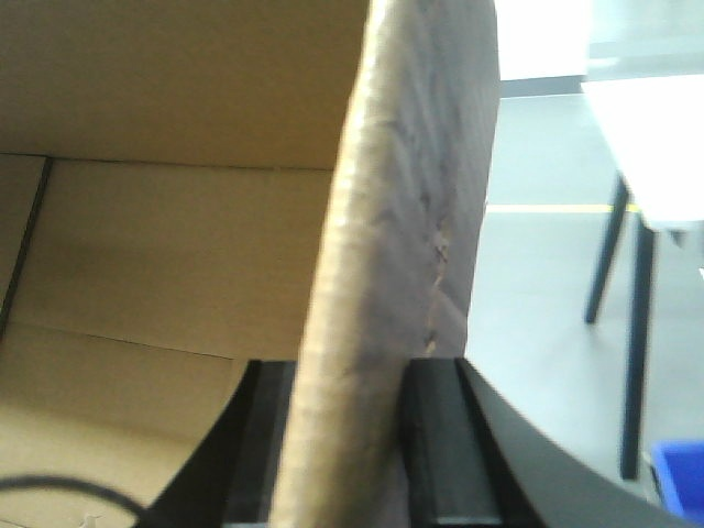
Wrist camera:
What is the depth value of point <348, 133> (cm)? Digits only.

8.5

What is the depth value of point <175, 36> (cm)? Digits only.

23.0

What is the depth value of point <171, 65> (cm)? Digits only.

25.7

What is the depth value of point <171, 54> (cm)? Digits only.

24.6

